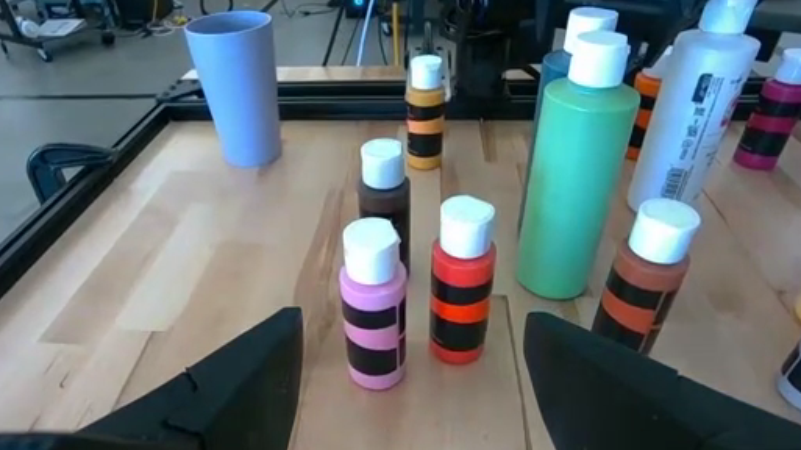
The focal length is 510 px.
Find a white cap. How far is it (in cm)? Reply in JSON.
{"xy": [467, 213], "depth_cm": 24.9}
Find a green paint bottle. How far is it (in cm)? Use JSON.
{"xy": [589, 103], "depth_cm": 25.7}
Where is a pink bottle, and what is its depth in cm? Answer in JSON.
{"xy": [787, 91], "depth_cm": 41.7}
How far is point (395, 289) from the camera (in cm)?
24.6
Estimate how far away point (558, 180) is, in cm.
28.5
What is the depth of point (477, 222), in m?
0.244
